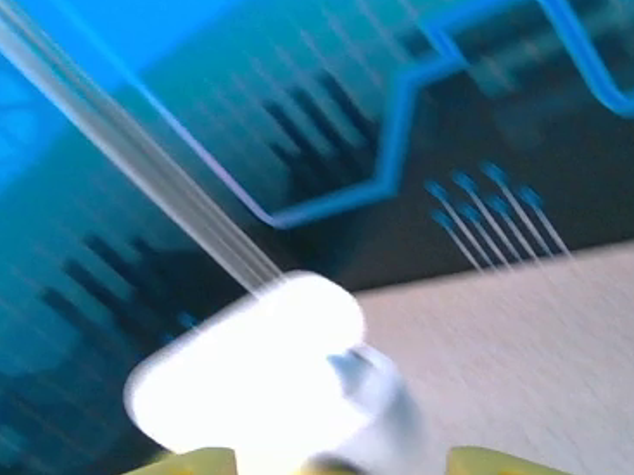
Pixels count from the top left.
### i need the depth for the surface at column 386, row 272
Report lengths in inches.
34.2

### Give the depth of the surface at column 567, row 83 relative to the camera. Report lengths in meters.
0.567

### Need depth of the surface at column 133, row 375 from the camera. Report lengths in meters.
0.842

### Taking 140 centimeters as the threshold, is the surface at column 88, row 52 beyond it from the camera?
No.

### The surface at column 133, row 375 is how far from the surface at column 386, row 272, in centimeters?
34.1

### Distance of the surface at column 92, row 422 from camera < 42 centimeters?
No.

